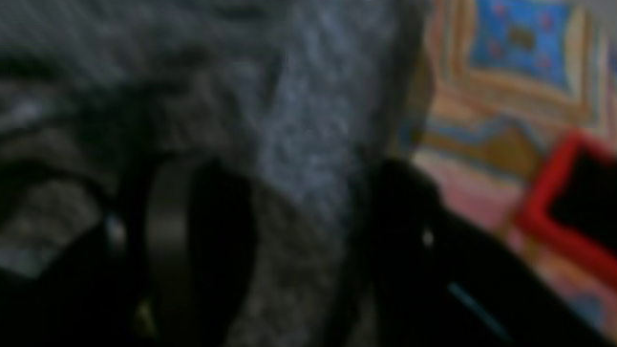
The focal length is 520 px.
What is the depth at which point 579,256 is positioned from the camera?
0.403 ft

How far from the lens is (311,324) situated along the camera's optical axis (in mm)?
93

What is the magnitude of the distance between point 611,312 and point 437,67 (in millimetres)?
71

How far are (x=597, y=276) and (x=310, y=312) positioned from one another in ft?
0.24

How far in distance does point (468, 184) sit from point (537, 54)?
4.2cm

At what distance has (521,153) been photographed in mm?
133

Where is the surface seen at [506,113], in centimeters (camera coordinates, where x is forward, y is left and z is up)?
(13.6, -4.9, 1.5)

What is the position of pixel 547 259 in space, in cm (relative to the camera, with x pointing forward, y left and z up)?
(12.4, -5.6, -2.1)

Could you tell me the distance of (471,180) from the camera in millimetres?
129

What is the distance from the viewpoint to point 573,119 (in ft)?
0.45

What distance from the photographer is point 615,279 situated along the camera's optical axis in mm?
121

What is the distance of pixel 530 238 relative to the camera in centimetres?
12.5

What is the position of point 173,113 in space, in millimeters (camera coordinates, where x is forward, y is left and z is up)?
(119, 31, 13)

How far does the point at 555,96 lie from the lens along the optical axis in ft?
0.46

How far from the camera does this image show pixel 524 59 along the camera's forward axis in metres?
0.14

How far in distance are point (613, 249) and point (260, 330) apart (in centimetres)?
8.5
